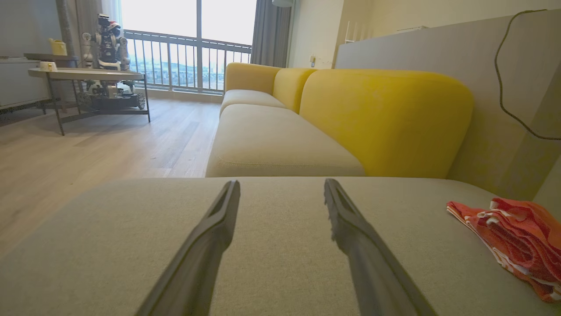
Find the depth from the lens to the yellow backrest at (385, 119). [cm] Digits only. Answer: 76.2
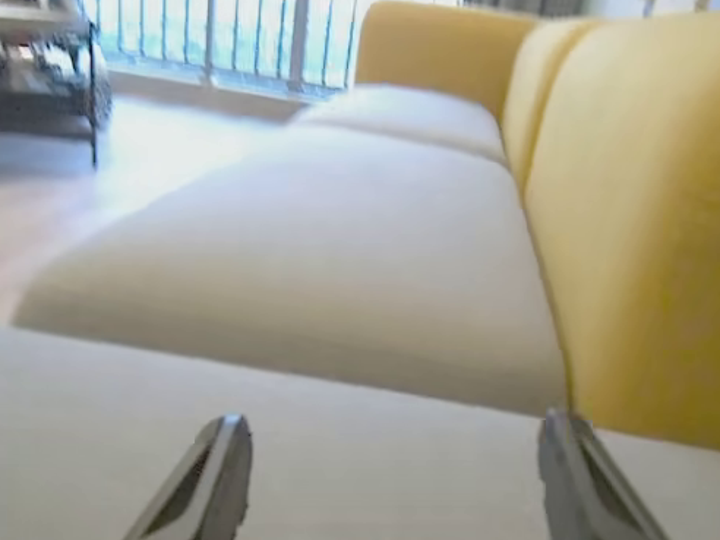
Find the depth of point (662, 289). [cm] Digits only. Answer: 60.4
